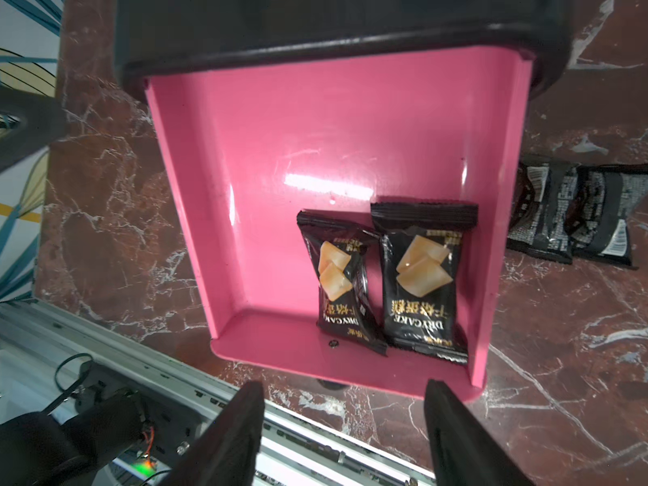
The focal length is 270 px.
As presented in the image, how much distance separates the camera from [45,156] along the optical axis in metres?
0.49

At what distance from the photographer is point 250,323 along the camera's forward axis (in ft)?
0.68

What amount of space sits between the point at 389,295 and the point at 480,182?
73mm

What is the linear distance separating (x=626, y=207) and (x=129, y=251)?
0.52m

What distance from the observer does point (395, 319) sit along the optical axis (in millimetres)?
159

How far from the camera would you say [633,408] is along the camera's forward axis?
20.7cm

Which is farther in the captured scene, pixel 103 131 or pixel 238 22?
pixel 103 131

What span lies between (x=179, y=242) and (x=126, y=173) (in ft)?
0.40

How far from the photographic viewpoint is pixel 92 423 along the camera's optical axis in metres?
0.32

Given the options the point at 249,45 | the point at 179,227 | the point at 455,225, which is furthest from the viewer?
the point at 179,227

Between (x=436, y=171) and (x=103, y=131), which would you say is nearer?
(x=436, y=171)

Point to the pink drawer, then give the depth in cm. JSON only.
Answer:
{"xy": [296, 146], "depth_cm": 16.1}

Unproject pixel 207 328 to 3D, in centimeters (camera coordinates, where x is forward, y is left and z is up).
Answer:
(34.6, 14.1, -9.7)

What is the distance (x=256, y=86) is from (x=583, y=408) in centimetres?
34.1

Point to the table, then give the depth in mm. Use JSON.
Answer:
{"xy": [633, 379], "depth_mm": 206}

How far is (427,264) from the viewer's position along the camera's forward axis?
14.2 cm

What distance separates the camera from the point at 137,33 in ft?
0.39

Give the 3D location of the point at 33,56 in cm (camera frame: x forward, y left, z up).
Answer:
(44.8, 44.4, 26.8)

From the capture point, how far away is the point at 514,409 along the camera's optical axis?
0.773 feet
